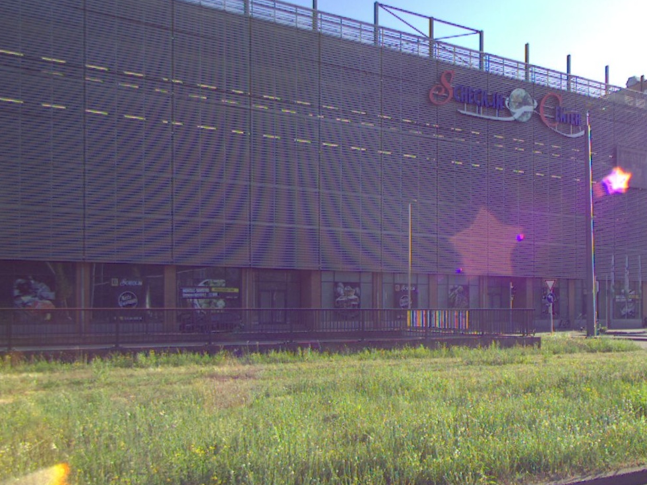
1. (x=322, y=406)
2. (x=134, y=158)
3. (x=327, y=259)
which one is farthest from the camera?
(x=327, y=259)

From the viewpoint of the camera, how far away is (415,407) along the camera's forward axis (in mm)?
8541

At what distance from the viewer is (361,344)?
20.6 meters

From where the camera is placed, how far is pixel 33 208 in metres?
41.7

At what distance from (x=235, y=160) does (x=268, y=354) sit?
30576 mm

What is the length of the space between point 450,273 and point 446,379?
44.7 m

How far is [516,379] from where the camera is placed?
11.7m

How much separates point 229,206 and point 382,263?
12.8 meters

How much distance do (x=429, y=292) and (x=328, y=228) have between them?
417 inches

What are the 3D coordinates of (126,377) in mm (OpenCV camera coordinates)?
(-3890, 2588, 13218)

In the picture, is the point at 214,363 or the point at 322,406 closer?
the point at 322,406

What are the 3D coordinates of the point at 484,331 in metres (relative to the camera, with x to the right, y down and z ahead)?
(6.66, 3.50, 26.11)

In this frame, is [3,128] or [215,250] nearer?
[3,128]

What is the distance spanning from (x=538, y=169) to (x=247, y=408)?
64356 millimetres

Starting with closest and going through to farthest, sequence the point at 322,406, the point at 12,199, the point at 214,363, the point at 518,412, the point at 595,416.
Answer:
the point at 595,416, the point at 518,412, the point at 322,406, the point at 214,363, the point at 12,199

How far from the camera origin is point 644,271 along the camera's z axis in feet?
212

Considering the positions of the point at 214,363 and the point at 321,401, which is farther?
the point at 214,363

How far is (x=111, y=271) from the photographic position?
144 ft

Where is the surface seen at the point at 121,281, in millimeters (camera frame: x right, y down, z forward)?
(-13097, 2485, 43980)

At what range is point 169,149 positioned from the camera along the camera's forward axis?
45.8m

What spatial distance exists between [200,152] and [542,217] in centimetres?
3190

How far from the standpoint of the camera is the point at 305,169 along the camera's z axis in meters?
49.7

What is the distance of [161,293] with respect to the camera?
4492 cm
